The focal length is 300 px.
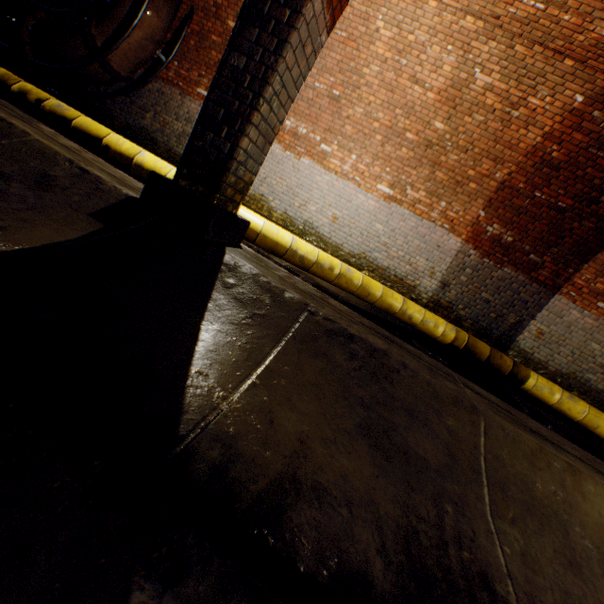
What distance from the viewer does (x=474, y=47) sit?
15.9ft

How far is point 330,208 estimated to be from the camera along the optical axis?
699 cm

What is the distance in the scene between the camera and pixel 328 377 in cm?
165

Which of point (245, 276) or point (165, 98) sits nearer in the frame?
point (245, 276)

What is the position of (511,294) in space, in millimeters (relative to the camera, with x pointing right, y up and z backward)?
(4410, 149, -6371)

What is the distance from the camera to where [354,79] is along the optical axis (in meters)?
6.14

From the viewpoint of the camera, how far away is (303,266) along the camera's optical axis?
4.75 m

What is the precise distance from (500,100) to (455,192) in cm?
163

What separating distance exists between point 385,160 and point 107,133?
5.15 metres

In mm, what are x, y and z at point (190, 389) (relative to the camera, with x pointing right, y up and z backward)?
(-440, -344, -1188)

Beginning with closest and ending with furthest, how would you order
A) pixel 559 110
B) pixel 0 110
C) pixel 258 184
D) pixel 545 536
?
pixel 545 536 < pixel 0 110 < pixel 559 110 < pixel 258 184

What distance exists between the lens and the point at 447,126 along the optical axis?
5.88 metres

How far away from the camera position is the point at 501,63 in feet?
15.9

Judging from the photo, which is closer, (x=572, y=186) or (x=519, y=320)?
(x=572, y=186)

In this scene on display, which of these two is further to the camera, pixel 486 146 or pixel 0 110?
pixel 486 146

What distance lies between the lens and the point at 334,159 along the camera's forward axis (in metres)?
6.82

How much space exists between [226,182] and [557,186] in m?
6.43

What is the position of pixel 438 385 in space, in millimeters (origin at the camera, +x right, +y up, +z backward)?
(854, -523, -1892)

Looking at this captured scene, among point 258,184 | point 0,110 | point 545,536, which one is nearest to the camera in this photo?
point 545,536

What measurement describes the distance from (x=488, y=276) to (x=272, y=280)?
19.7 feet

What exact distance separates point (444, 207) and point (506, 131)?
158cm

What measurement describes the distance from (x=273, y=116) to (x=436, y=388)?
7.52ft

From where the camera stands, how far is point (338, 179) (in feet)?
22.5
